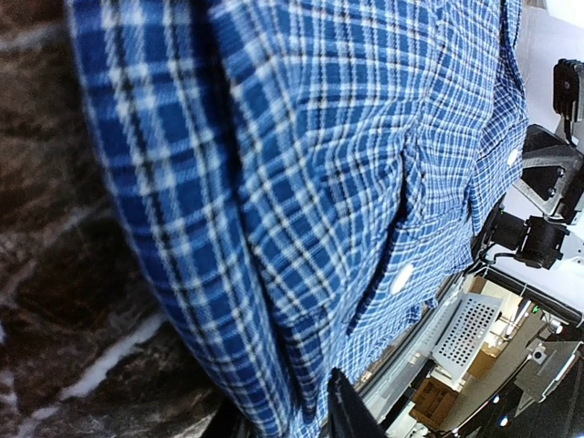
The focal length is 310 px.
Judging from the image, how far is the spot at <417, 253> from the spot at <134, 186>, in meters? 0.098 meters
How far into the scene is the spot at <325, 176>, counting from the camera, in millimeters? 65 millimeters
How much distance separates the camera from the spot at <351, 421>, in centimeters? 6.3 centimeters
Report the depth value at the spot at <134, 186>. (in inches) 1.5 inches
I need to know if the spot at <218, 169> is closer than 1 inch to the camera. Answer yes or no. no
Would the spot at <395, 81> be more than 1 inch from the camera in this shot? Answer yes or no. yes
